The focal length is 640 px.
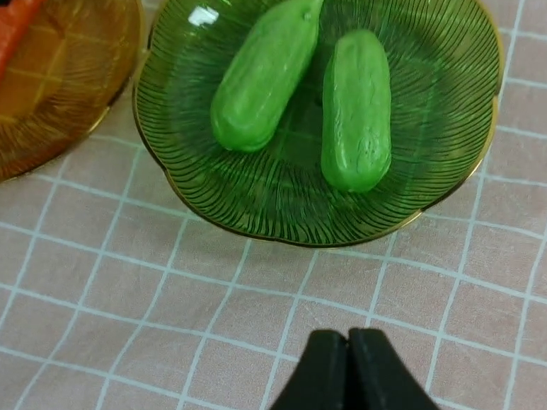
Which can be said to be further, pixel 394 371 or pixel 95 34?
pixel 95 34

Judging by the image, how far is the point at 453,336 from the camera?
0.397 meters

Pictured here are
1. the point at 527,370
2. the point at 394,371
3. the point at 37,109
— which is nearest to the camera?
the point at 394,371

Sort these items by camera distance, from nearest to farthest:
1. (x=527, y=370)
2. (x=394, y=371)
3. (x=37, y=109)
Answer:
(x=394, y=371)
(x=527, y=370)
(x=37, y=109)

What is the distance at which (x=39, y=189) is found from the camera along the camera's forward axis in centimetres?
46.8

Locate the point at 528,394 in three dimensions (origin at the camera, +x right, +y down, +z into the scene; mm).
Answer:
(154, 115, 379)

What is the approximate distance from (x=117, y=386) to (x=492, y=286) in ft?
0.811

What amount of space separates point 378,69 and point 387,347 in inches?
13.39

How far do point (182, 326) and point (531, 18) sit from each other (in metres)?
0.326

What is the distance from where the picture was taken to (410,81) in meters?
0.453

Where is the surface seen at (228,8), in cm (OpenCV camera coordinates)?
(-3.2, -14.4, 47.7)

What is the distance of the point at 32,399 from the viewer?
423 mm

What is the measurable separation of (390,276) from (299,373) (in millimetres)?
324

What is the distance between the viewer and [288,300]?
417 mm

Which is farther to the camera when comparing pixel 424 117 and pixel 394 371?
pixel 424 117

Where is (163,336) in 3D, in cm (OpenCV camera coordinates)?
(-7.1, 8.6, 42.3)

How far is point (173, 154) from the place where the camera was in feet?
1.446

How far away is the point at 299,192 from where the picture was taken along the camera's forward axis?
1.458ft

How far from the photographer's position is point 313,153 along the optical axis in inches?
17.81

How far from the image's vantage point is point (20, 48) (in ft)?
1.662

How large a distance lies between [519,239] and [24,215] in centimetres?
33.8

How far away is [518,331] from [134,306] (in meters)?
0.249

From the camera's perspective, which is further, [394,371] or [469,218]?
[469,218]
